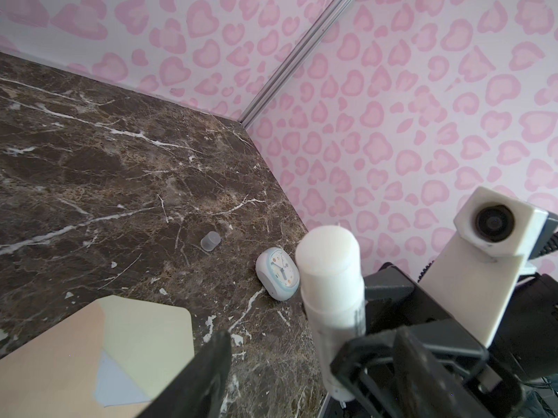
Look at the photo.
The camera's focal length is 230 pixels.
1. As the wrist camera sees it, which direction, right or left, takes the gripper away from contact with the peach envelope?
Right.
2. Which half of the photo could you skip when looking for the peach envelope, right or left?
Right.
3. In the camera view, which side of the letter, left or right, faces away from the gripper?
Left.
